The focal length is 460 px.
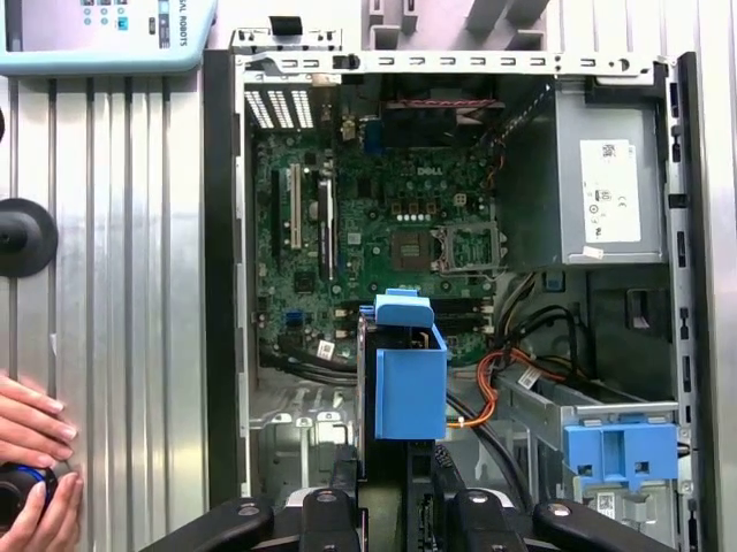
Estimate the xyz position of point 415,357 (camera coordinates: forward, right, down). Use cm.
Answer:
(12.6, 1.3, 2.1)

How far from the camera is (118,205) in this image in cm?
47.9

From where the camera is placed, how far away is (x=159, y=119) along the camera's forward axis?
0.485 m

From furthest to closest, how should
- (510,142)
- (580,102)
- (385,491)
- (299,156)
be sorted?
1. (299,156)
2. (510,142)
3. (580,102)
4. (385,491)

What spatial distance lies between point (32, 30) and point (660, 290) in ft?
2.076

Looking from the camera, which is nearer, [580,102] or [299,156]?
[580,102]

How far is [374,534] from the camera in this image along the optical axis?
135mm

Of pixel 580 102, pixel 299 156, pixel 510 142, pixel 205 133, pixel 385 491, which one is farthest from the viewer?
pixel 299 156

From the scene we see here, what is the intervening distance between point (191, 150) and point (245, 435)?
12.51 inches

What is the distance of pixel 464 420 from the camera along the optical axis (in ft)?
1.277

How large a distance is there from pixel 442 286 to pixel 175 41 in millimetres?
368

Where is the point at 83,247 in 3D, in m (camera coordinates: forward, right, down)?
(0.475, -0.301, -0.035)

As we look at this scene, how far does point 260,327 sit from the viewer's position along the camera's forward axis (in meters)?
0.458

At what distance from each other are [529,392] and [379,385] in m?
0.293

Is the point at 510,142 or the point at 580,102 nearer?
the point at 580,102

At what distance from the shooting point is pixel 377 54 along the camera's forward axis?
0.322 metres

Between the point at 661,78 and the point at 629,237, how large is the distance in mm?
120

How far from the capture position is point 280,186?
0.467 metres

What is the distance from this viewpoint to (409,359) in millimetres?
126

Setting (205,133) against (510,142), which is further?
(510,142)

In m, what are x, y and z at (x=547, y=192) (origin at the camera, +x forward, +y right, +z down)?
(0.361, 0.142, -0.071)

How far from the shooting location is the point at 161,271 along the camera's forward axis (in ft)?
1.566

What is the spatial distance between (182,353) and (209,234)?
21.5 centimetres
